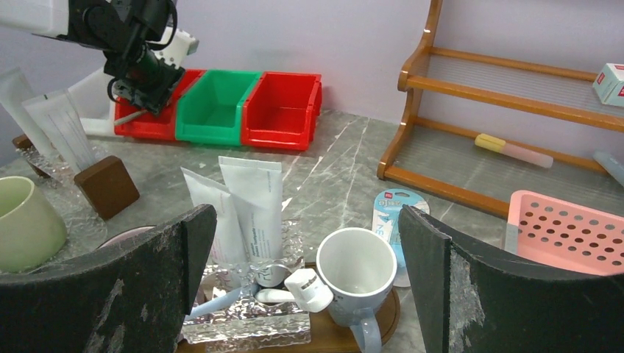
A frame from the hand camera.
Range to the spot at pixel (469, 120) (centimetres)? 57.9cm.
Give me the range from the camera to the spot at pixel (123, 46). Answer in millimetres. 419mm.
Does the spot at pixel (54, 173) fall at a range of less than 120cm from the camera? Yes.
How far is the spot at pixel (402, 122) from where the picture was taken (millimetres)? 543mm.
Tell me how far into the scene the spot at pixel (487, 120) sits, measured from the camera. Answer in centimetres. 56.4cm.
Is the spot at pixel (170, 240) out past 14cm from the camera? No.
